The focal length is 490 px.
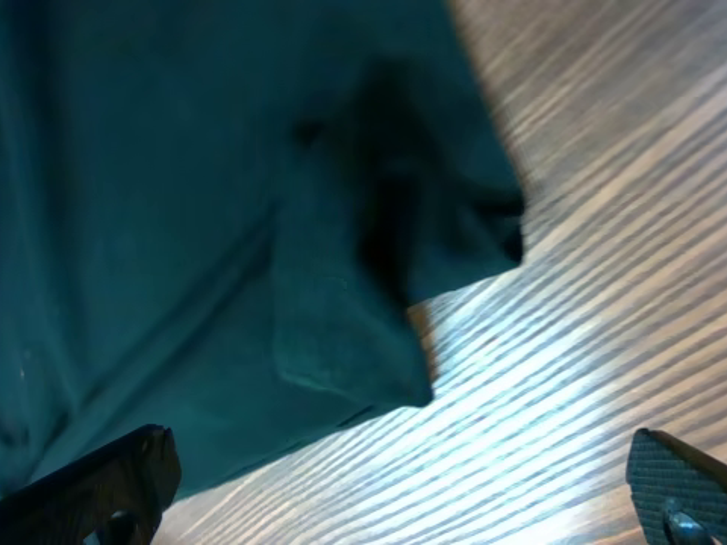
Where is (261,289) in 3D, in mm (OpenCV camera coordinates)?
(-42, 7, 208)

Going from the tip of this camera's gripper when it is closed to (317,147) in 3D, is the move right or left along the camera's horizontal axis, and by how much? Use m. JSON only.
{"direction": "left", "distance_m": 0.023}

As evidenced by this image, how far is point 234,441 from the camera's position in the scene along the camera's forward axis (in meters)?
0.26

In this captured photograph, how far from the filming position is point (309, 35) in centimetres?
15.3

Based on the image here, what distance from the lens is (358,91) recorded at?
0.16 metres

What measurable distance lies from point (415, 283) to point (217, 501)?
0.683 ft

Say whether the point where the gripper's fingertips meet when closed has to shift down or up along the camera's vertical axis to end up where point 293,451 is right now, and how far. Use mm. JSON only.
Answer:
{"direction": "down", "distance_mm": 57}

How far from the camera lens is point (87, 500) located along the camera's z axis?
7.3cm

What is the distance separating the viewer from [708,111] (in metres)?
0.13

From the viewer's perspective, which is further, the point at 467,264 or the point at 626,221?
the point at 467,264

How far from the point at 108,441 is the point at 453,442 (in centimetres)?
21.1

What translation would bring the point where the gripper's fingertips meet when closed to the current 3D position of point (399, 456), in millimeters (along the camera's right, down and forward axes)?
(10, 52, 136)

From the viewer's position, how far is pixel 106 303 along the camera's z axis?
244 mm

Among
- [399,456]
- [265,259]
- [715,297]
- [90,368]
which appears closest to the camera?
[715,297]

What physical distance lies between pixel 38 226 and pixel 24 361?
10.0 centimetres

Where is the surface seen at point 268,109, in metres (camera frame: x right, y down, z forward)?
(-0.032, -0.055, 0.169)

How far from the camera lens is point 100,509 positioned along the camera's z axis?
0.08 metres

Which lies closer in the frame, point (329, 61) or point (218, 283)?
point (329, 61)

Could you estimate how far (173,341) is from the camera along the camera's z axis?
242 millimetres

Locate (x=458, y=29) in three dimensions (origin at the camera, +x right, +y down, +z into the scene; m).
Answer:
(0.027, -0.070, 0.138)

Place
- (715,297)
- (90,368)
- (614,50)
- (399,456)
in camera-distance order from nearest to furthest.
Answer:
(614,50), (715,297), (399,456), (90,368)

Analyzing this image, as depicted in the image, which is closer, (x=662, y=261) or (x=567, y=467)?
(x=662, y=261)

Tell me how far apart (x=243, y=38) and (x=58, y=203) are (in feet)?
0.40

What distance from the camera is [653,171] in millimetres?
138

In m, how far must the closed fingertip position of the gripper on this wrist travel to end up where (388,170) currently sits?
0.10

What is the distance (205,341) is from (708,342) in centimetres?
20.5
